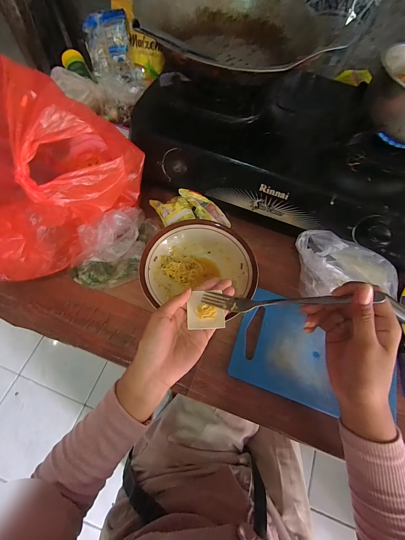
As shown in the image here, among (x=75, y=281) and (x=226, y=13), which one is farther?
(x=226, y=13)

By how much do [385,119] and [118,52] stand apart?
0.518 m

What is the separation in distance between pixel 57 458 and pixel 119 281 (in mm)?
230

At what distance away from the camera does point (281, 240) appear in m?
0.465

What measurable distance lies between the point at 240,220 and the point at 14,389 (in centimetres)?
110.1

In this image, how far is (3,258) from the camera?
1.091ft

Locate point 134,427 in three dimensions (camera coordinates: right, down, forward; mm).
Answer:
(-74, 171, 268)

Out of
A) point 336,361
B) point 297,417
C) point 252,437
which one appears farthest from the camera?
point 252,437

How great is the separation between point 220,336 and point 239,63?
1.721 feet

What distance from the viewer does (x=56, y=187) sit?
0.874ft

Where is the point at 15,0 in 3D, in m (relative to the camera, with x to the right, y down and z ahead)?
(-0.411, -0.593, 0.544)

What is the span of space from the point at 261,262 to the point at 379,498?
0.322 metres

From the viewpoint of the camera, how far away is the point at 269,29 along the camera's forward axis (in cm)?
47.7

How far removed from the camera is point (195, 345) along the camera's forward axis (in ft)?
0.962

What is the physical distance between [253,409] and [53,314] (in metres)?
0.329

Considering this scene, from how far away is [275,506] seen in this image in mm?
377

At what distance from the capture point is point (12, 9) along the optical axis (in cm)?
55.4

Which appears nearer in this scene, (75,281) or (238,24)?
(75,281)

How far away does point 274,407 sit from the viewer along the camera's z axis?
0.350m

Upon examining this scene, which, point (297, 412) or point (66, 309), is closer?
point (297, 412)

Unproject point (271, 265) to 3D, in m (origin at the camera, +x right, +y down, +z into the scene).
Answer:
(0.123, -0.008, 0.442)

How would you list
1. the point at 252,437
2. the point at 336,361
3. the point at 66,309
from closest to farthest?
the point at 336,361
the point at 66,309
the point at 252,437

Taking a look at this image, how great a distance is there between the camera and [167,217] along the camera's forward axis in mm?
437
